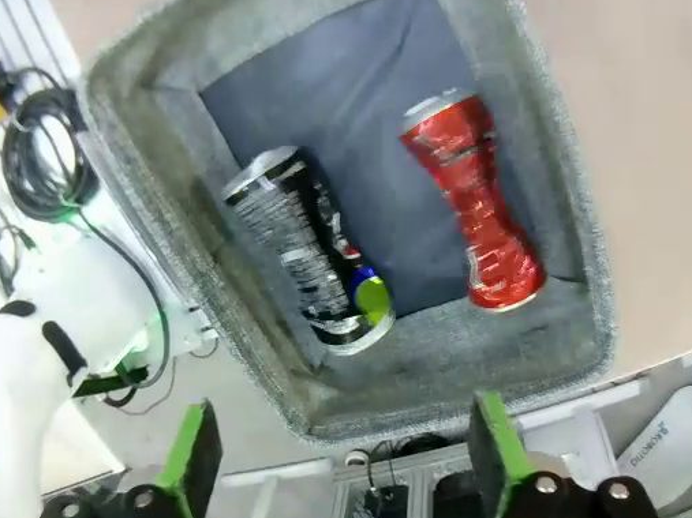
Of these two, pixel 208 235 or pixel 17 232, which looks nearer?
pixel 208 235

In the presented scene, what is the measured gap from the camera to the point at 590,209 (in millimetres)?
221

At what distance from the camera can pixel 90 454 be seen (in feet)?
2.053

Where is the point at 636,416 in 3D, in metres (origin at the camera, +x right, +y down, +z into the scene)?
(0.962, 0.502, 1.364)

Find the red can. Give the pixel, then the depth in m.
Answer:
[471, 202], 0.278 m

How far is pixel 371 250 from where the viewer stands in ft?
1.092

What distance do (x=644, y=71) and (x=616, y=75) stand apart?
21 mm

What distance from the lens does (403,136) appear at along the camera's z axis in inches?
10.79

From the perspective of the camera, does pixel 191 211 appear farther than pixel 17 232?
No

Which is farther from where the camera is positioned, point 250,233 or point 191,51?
point 250,233

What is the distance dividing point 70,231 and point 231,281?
30.1 centimetres

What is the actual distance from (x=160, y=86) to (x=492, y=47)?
20.5 centimetres

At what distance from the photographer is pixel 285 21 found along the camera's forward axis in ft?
0.893

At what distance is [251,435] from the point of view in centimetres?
152.7

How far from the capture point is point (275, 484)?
1.523 m

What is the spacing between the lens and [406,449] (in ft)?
4.813

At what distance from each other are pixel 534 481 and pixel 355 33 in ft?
0.846

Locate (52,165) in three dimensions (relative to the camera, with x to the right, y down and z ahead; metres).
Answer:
(-0.322, -0.108, 0.471)

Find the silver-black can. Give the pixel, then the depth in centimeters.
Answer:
(310, 251), 29.0 centimeters
